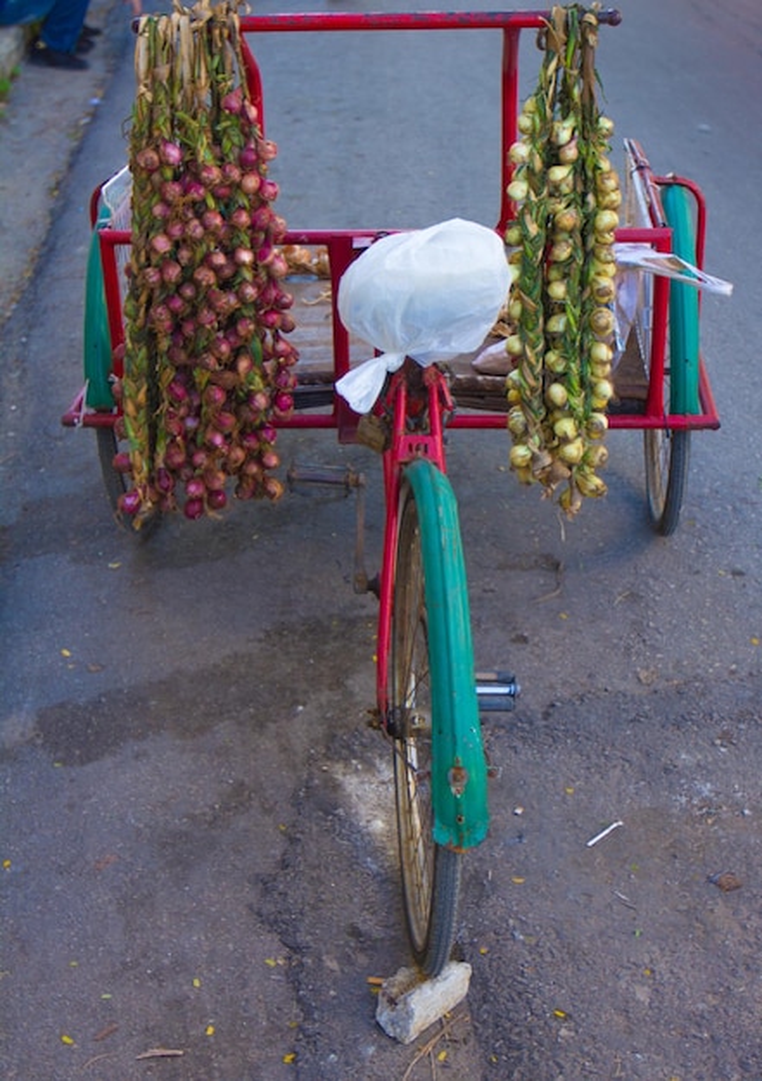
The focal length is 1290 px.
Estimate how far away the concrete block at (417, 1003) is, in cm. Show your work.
Edge pixels: (381, 1029), (467, 963)
True size ~ 22.7 cm
Size in the image = sqrt((467 - 381)**2 + (1029 - 963)**2) = 108 px
Depth = focal length * true size / size in the image = 1290 * 22.7 / 108 = 271.1 cm
